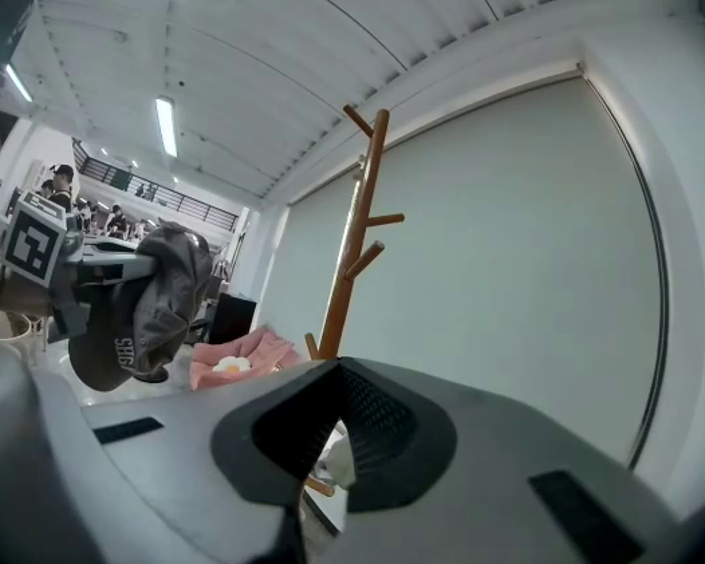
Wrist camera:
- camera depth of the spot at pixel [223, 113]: 1639 millimetres
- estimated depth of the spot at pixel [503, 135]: 788 millimetres
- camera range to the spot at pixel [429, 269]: 1038 millimetres
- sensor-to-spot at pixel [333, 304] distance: 359 millimetres
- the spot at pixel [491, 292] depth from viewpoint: 787 millimetres
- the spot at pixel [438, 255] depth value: 1014 millimetres
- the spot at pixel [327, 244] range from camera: 1909 millimetres
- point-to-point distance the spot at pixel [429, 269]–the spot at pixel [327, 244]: 1122 millimetres
